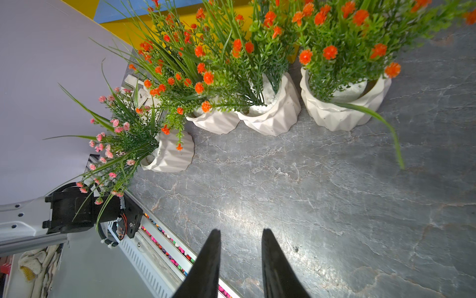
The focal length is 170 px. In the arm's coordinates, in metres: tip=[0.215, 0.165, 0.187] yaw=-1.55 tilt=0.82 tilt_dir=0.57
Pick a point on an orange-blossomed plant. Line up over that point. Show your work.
Orange-blossomed plant: pixel (352, 35)
Spot straight below the gripper: (299, 206)
Offset right in the image ≈ 0.070 m
Offset up in the image ≈ 0.125 m
Image right, in the arm's axes = (cos(yaw), sin(yaw)) = (cos(-1.55), sin(-1.55)) = (0.021, -1.000)
Image up, in the arm's axes = (-sin(yaw), cos(yaw)) = (1.000, 0.021)
Move = offset right * image right + offset up * image up = 0.070 * (0.021, -1.000) + 0.125 * (1.000, 0.021) = (0.126, -0.067) m
Goal = tip + move = (0.215, 0.165) + (0.126, -0.067) = (0.341, 0.098) m
Distance to move = sqrt(0.126^2 + (-0.067)^2) = 0.143 m
Already lined up (within 0.02 m)? 0.143 >= 0.02, so no
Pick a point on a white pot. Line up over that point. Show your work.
White pot: pixel (275, 122)
Spot straight below the gripper: (299, 206)
Offset right in the image ≈ -0.013 m
Offset up in the image ≈ 0.104 m
Image right, in the arm's axes = (cos(yaw), sin(yaw)) = (cos(-1.55), sin(-1.55)) = (0.021, -1.000)
Image up, in the arm's axes = (-sin(yaw), cos(yaw)) = (1.000, 0.021)
Move = offset right * image right + offset up * image up = -0.013 * (0.021, -1.000) + 0.104 * (1.000, 0.021) = (0.104, 0.015) m
Goal = tip + move = (0.215, 0.165) + (0.104, 0.015) = (0.319, 0.180) m
Distance to move = sqrt(0.104^2 + 0.015^2) = 0.105 m
Already lined up (within 0.02 m)? 0.105 >= 0.02, so no
